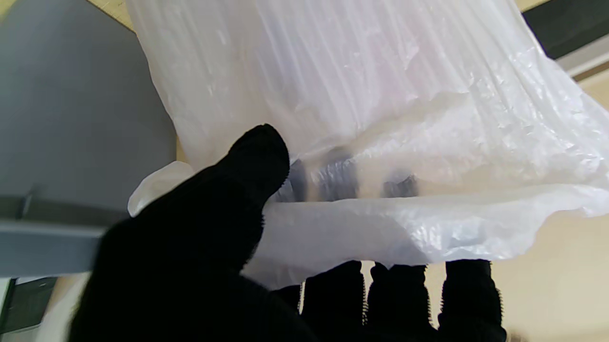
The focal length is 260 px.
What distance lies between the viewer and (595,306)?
27.0cm

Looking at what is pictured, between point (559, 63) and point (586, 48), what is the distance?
37 mm

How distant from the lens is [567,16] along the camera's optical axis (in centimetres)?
37.9

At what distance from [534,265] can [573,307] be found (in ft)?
0.169

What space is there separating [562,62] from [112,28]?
626mm

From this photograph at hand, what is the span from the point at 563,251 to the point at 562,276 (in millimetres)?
29

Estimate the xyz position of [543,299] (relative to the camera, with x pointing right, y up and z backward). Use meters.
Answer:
(0.268, -0.144, -0.291)

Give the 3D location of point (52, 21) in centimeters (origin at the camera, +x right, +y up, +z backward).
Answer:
(-23.3, 13.9, -23.1)

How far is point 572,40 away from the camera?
393 mm

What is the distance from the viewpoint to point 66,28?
0.797 ft

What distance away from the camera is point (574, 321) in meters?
0.273

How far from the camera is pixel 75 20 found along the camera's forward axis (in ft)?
0.824

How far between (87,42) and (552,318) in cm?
57.5

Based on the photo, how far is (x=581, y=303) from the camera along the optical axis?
0.277 metres

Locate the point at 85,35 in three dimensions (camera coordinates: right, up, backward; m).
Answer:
(-0.226, 0.140, -0.259)

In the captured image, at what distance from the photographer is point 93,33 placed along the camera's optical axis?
26.7cm

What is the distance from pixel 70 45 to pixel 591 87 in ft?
2.173

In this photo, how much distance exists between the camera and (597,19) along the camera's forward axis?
372 millimetres
